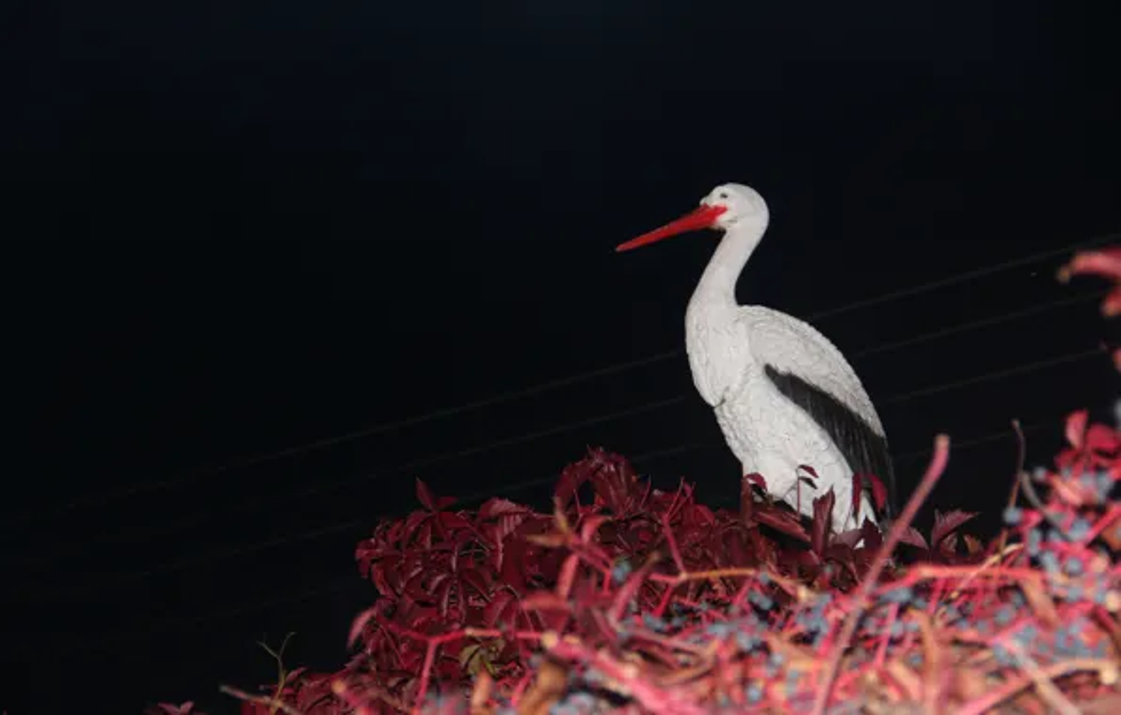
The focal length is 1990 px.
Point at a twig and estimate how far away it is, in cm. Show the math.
Position in the image: (1016, 480)
Opposite edges: (1001, 552), (1018, 420)
Apparent span = √((1018 − 1001)² + (552 − 420)²) = 133 px
Actual span ≈ 17.3 cm
Depth = focal length × actual span ÷ apparent span = 1990 × 17.3 ÷ 133 = 258.8 cm
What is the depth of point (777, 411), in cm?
435.3
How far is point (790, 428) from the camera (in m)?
4.345
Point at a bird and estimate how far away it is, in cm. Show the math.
Position in the image: (777, 375)
Opposite edges: (687, 213), (860, 525)
Apparent span = √((860 − 687)² + (525 − 213)²) = 357 px
Actual span ≈ 78.8 cm
Depth = focal length × actual span ÷ apparent span = 1990 × 78.8 ÷ 357 = 439.2 cm
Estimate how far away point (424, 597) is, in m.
3.375
